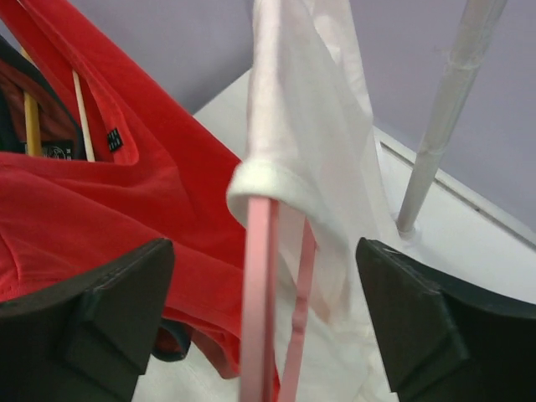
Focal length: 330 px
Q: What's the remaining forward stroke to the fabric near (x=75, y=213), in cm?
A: 1.9cm forward.
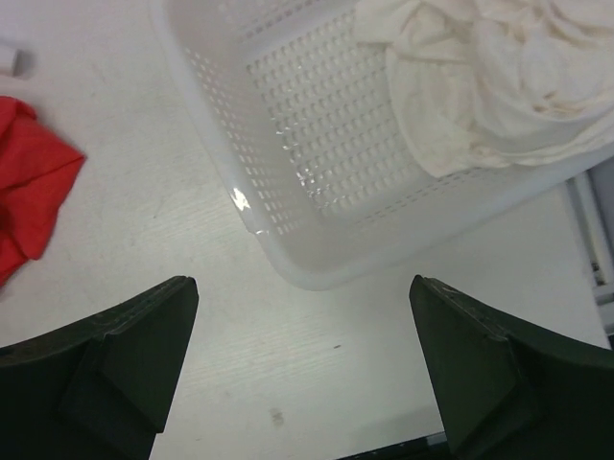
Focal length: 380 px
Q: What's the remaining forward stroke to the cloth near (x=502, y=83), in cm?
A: 15.0cm forward.
